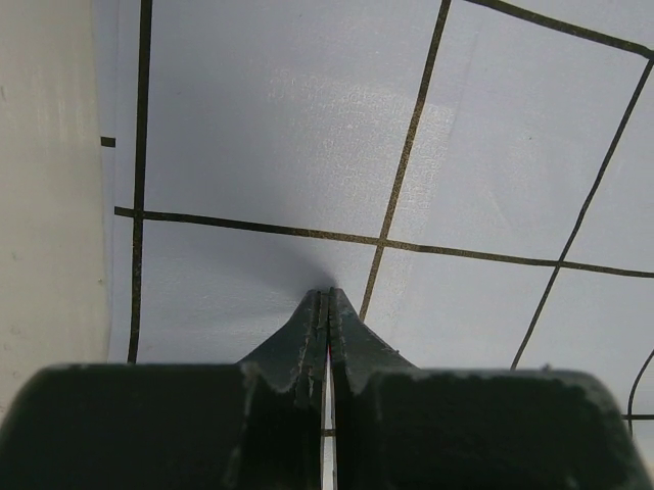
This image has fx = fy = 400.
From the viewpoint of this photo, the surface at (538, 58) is 14.8 cm away.
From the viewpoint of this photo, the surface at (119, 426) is 3.0 cm away.
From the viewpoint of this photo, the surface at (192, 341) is 16.6 cm away.
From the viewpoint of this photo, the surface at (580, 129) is 16.2 cm away.
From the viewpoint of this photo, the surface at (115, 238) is 14.3 cm away.
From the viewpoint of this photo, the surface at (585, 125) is 16.1 cm away.
